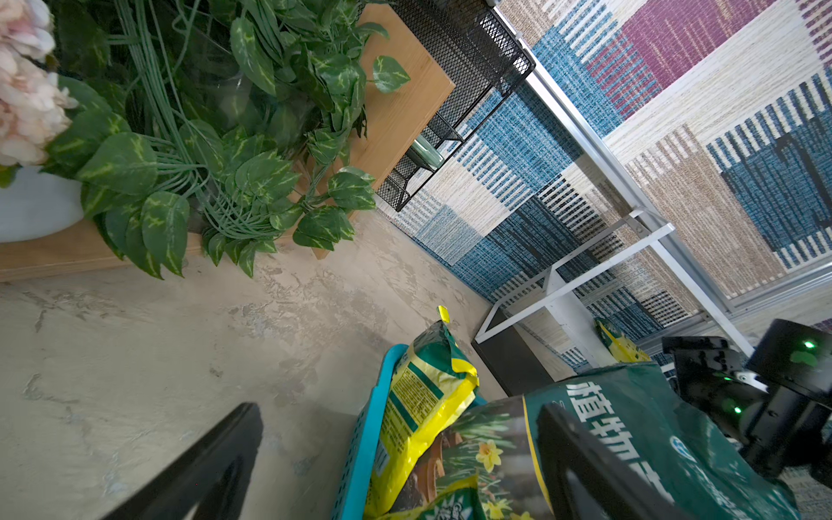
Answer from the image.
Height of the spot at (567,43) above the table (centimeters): 44.5
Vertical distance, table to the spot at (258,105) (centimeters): 21.3
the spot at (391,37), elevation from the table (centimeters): 28.8
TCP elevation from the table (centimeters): 24.4
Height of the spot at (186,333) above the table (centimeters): 0.0
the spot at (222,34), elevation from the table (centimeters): 24.0
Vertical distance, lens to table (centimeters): 32.2
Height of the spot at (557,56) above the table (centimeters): 42.6
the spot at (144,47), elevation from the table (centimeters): 22.4
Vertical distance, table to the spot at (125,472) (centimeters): 0.0
